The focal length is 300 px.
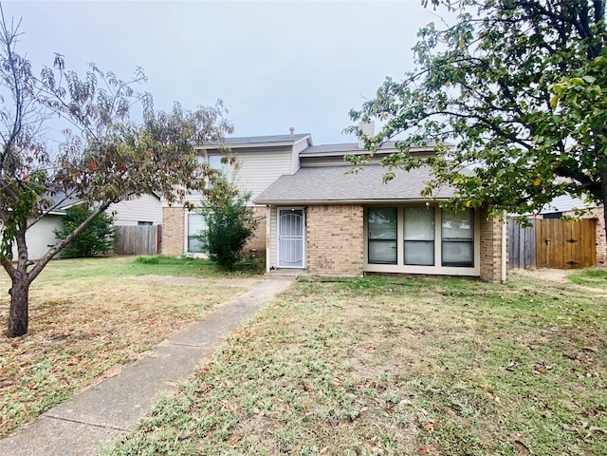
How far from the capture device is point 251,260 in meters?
11.9

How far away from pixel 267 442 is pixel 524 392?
2555mm

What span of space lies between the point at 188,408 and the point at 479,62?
19.8ft

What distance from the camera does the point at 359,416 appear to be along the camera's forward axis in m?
2.61

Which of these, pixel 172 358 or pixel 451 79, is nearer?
pixel 172 358

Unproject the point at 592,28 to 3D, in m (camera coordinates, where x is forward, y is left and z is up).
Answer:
(3.74, -3.61, 2.48)

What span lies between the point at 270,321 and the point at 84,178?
383 centimetres

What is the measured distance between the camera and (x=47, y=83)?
15.0ft

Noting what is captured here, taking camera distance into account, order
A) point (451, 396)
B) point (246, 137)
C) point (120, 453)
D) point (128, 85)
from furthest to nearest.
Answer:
point (246, 137)
point (128, 85)
point (451, 396)
point (120, 453)

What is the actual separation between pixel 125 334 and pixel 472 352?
199 inches

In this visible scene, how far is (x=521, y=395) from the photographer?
2920mm

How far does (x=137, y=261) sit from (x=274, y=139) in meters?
8.52

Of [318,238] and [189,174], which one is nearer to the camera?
[189,174]

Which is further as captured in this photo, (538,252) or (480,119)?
(538,252)

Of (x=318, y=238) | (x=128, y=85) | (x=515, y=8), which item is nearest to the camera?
(x=515, y=8)

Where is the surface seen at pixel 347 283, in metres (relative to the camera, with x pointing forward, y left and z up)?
(8.53, -1.26, -1.58)

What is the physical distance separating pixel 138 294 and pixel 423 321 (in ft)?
21.3

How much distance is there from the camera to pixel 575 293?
738 cm

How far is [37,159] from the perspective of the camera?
4836 millimetres

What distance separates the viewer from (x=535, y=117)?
11.0 feet

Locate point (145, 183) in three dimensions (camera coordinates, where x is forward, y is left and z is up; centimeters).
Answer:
(483, 255, 71)

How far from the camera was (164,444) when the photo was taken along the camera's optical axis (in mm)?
2254

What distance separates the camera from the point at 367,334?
15.0ft
